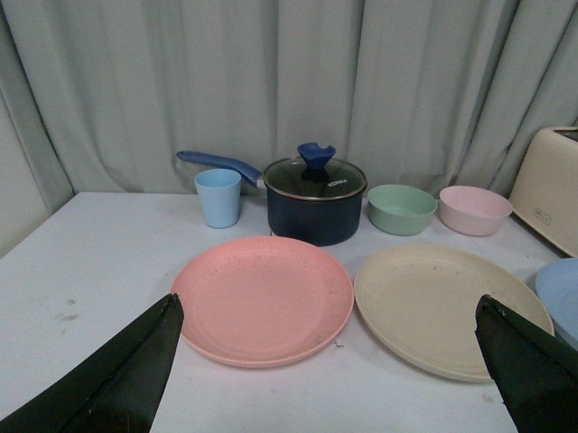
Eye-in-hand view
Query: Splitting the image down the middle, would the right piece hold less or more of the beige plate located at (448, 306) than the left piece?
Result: More.
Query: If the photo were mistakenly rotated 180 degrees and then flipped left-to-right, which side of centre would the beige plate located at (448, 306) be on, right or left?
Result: Right.
